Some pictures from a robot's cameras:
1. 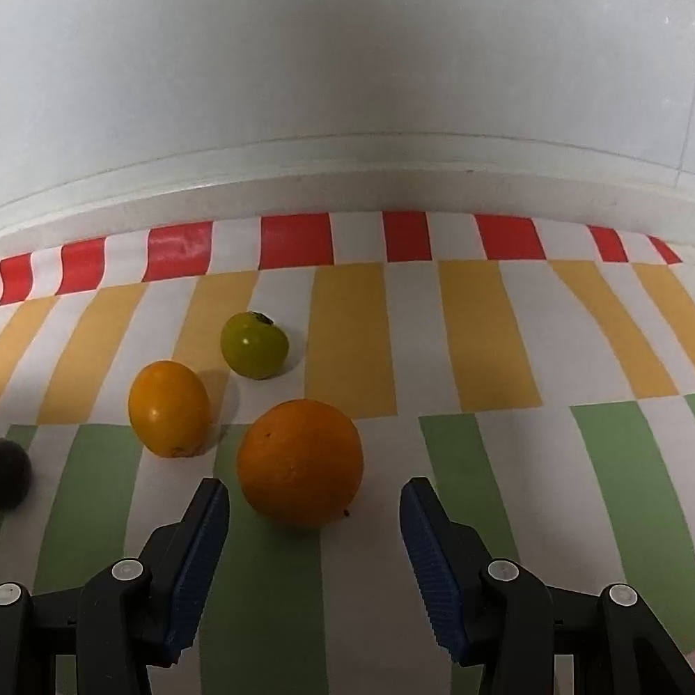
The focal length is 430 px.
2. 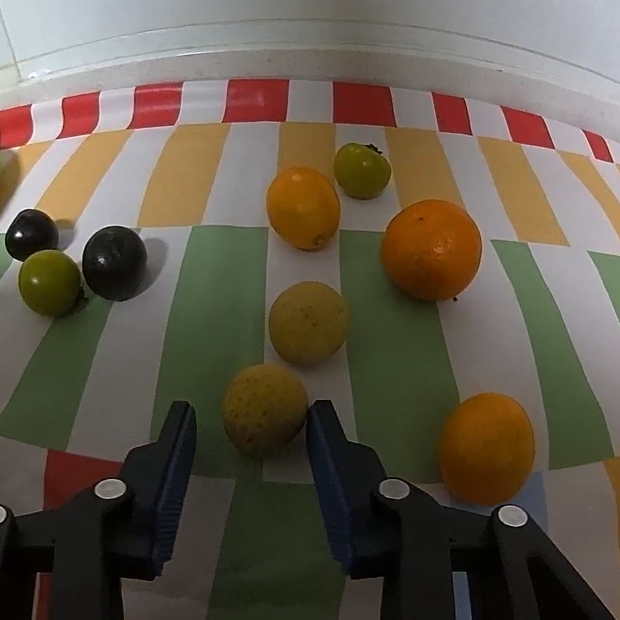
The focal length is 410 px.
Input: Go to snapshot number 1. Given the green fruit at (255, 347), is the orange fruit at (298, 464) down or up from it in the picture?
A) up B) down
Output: B
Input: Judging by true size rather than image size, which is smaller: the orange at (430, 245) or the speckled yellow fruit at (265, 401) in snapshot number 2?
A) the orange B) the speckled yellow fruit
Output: B
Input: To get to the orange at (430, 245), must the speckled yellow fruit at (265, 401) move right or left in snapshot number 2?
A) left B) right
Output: B
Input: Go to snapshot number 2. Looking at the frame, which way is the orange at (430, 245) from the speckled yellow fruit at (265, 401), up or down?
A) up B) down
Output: A
